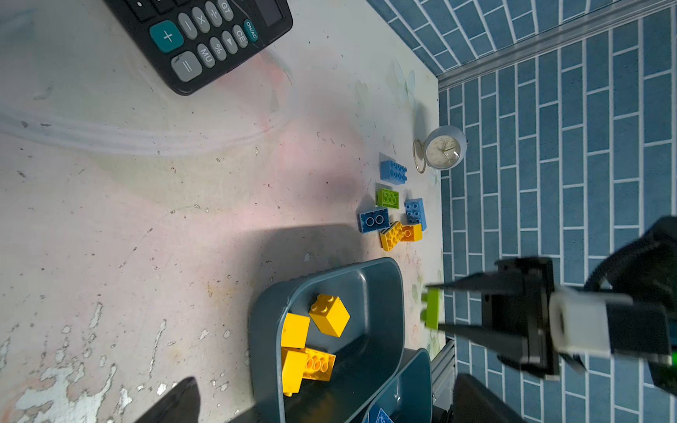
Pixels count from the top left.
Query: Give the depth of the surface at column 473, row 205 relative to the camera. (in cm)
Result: Around 78.4 cm
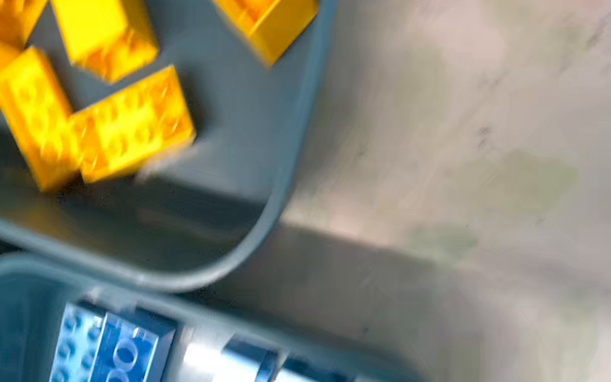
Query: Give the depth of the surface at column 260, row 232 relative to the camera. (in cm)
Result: Around 15.0 cm
